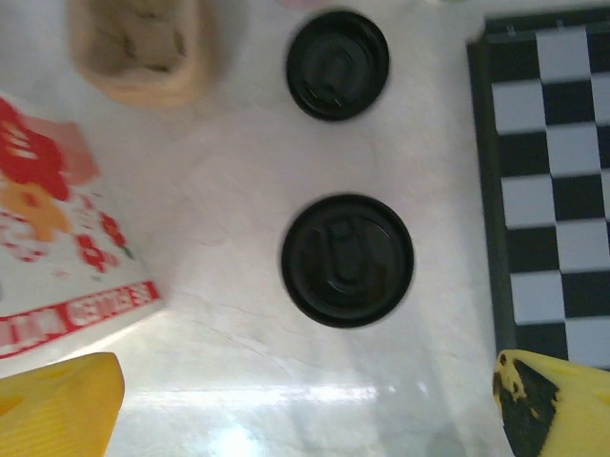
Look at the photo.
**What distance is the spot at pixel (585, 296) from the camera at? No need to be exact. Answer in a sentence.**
It's roughly 303mm from the lens.

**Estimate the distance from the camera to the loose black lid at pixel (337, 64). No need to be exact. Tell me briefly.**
Somewhere near 331mm.

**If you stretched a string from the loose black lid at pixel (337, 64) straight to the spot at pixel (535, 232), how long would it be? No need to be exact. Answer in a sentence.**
It comes to 221mm.

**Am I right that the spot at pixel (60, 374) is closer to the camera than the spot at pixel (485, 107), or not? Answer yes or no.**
Yes

